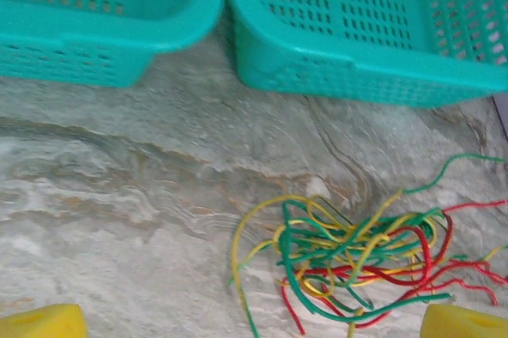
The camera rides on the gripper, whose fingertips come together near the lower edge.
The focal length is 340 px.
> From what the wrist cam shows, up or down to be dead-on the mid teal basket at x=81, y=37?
up
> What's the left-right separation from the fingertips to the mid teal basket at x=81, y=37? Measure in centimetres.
left 6.6
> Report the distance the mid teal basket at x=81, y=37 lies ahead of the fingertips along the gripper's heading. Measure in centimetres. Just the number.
7.2
